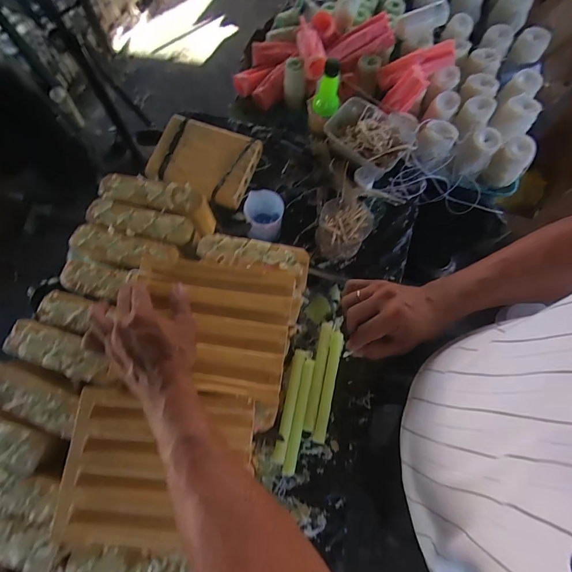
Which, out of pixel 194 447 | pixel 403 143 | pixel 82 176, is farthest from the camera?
pixel 82 176

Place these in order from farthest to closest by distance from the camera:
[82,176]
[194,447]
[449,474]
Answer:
[82,176] > [194,447] > [449,474]

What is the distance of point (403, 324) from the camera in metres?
0.383

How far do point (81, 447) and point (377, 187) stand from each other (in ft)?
2.266

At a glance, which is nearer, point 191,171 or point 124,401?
point 124,401

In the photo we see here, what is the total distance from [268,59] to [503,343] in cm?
95.2

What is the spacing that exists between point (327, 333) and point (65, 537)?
46.1cm

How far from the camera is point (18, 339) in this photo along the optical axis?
45.9cm

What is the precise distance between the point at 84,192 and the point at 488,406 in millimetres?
2239

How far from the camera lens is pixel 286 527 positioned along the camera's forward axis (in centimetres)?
29.1

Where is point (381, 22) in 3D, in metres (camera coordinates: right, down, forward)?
(0.219, -0.605, 0.755)

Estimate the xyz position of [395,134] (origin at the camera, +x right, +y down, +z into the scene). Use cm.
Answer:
(22.6, -31.3, 68.0)

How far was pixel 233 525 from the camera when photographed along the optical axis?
0.879 feet

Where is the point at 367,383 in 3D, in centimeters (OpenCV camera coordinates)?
(15.5, 18.5, 62.5)

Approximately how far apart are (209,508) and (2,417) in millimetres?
341

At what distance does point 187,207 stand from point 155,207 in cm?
5.7

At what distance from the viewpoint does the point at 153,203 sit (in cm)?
52.2

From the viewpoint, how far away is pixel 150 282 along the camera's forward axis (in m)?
0.450

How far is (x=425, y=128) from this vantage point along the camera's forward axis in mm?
705

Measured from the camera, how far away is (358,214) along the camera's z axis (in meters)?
0.627

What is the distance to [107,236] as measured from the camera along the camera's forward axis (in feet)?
1.642

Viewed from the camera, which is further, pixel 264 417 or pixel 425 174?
pixel 425 174

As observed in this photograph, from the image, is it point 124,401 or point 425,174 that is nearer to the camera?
point 124,401
